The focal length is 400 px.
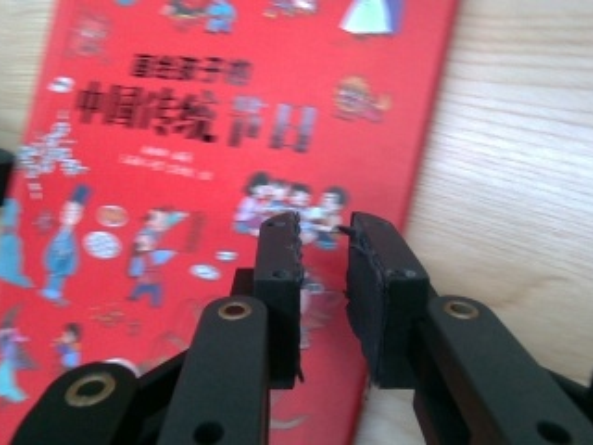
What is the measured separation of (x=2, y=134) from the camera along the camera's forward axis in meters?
0.208

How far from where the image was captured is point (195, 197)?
14.5 centimetres

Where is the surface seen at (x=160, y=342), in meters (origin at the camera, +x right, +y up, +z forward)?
(-0.049, -0.043, 0.145)

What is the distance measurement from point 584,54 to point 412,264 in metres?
0.085

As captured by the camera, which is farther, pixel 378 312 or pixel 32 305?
pixel 32 305

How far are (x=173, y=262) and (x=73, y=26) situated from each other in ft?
0.395

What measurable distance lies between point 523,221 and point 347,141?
0.055 m

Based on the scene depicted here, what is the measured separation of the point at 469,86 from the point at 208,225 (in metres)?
0.095

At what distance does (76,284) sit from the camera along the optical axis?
6.40 inches

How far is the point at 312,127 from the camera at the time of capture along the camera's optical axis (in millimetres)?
132

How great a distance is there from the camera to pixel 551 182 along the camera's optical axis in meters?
0.110

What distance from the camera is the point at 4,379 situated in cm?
17.7

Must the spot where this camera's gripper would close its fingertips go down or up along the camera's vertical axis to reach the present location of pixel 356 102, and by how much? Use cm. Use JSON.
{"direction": "up", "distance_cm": 4.4}

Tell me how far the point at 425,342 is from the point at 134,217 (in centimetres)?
12.1

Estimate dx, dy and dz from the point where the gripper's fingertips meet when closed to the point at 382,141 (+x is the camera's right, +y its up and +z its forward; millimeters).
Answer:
(19, 31, 11)

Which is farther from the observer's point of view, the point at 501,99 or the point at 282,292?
the point at 501,99

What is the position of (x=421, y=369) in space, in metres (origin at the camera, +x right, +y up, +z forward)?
(0.023, -0.027, 0.073)

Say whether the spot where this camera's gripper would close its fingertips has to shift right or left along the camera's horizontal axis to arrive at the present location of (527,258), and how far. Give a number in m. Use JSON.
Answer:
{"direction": "right", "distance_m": 0.056}

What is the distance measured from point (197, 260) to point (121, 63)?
90 millimetres

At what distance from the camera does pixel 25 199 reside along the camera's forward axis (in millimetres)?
179

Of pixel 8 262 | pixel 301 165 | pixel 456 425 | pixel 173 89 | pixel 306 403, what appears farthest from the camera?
pixel 8 262

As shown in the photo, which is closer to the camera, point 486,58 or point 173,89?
point 486,58

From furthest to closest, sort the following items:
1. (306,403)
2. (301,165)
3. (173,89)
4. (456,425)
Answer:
(173,89)
(301,165)
(306,403)
(456,425)

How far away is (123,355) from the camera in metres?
0.151

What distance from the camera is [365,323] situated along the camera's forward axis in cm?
8.5

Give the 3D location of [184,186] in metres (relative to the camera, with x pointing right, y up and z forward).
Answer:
(-0.041, 0.013, 0.147)

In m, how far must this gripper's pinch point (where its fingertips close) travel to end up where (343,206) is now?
0.017
